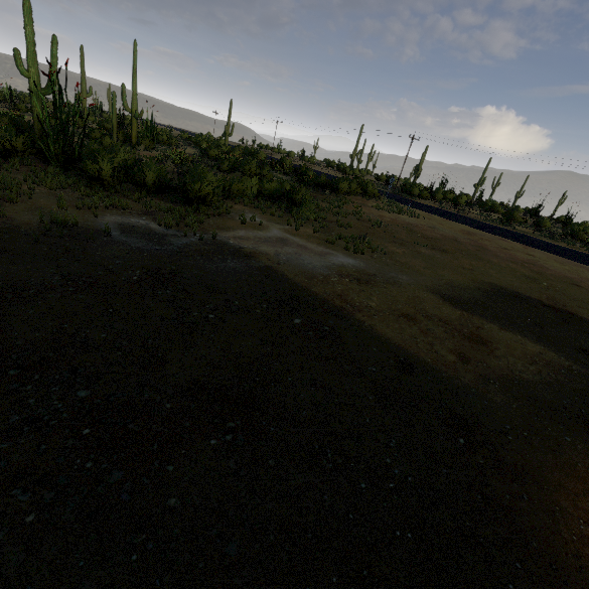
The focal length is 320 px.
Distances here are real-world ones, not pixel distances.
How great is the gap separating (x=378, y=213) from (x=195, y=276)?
21.0m

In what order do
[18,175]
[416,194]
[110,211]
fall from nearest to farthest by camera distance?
[110,211] < [18,175] < [416,194]

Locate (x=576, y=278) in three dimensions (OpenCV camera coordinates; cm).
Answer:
(1625, -94, 1907)

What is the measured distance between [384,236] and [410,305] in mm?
10225

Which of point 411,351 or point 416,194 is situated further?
point 416,194

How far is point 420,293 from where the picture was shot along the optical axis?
11.3m

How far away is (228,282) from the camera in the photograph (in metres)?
8.96

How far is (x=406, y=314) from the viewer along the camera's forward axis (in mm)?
9606

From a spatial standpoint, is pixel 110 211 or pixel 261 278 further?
pixel 110 211

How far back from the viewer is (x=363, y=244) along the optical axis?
16.3 m

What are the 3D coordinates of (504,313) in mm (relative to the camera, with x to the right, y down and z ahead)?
(7251, 651, 11334)

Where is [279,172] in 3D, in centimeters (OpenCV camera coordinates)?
(-187, -1509, 3972)

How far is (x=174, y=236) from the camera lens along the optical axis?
1179cm

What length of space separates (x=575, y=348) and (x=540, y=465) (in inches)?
263

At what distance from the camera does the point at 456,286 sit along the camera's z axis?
13.0m

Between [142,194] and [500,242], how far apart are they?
25.6 meters

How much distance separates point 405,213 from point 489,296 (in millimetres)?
18056

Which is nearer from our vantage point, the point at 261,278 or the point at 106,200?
the point at 261,278

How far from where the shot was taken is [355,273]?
471 inches

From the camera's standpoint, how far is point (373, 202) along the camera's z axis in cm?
3105

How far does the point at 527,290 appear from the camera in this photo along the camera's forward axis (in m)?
14.7

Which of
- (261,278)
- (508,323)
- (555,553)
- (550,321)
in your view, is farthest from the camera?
(550,321)

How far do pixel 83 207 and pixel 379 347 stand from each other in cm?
1243
